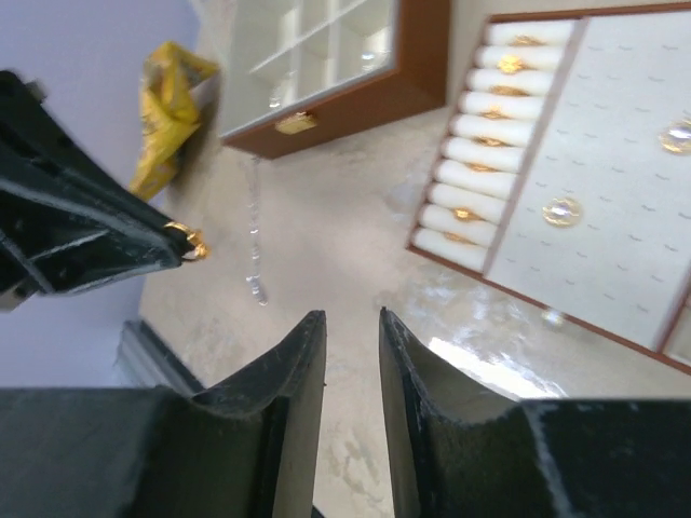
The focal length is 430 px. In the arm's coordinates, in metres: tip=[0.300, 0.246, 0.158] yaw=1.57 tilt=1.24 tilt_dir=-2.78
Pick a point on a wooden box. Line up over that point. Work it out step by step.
Wooden box: at (322, 70)
Going straight down, the gripper lands at: (527, 333)
Offset right in the picture: about -0.165 m
Offset up in the picture: about 0.251 m
Picture right, in the arm's axes = (cos(yaw), sin(yaw)) = (cos(1.57), sin(1.57)) = (0.001, 1.000)
Picture up, in the arm's axes = (-sin(yaw), cos(yaw)) = (-1.000, 0.001)
Move = offset right * picture right + offset up * picture up = -0.165 * (0.001, 1.000) + 0.251 * (-1.000, 0.001) = (-0.251, -0.165) m
New position = tip + move = (0.300, 0.246) + (-0.251, -0.165) = (0.049, 0.081) m
Distance to move = sqrt((-0.251)^2 + (-0.165)^2) = 0.300 m
Lined up before moving (within 0.02 m)? 0.300 >= 0.02, so no
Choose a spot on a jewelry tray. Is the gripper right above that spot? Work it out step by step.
Jewelry tray: at (572, 94)
Going straight down, the gripper lands at: (527, 333)
Offset right in the picture: about 0.048 m
Offset up in the picture: about 0.121 m
Picture right, in the arm's axes = (cos(yaw), sin(yaw)) = (cos(1.57), sin(1.57)) = (0.001, 1.000)
Picture up, in the arm's axes = (-sin(yaw), cos(yaw)) = (-1.000, 0.001)
Move = offset right * picture right + offset up * picture up = 0.048 * (0.001, 1.000) + 0.121 * (-1.000, 0.001) = (-0.121, 0.048) m
New position = tip + move = (0.300, 0.246) + (-0.121, 0.048) = (0.179, 0.294) m
Distance to move = sqrt((-0.121)^2 + 0.048^2) = 0.130 m
Lined up (within 0.02 m)? 0.130 >= 0.02, so no
